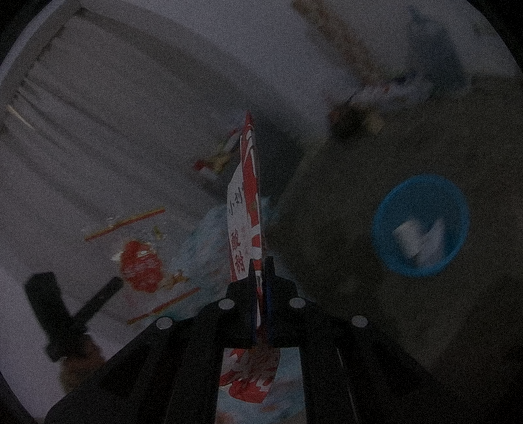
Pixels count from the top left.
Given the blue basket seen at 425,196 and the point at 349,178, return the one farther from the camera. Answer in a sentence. For the blue basket seen at 425,196 versus the point at 349,178, the deeper object is the point at 349,178.
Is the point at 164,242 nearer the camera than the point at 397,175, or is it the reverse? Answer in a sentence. Between the point at 164,242 and the point at 397,175, the one closer to the camera is the point at 164,242.
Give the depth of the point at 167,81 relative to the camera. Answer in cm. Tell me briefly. The depth of the point at 167,81 is 106.3cm.
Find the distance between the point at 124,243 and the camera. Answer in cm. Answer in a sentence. As far as I can tell, the point at 124,243 is 23.5cm from the camera.
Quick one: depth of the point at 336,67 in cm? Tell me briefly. The point at 336,67 sits 98.0cm from the camera.
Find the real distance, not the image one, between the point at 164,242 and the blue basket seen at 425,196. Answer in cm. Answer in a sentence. Going straight from the point at 164,242 to the blue basket seen at 425,196 covers 60.6cm.
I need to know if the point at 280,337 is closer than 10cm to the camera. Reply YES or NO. YES
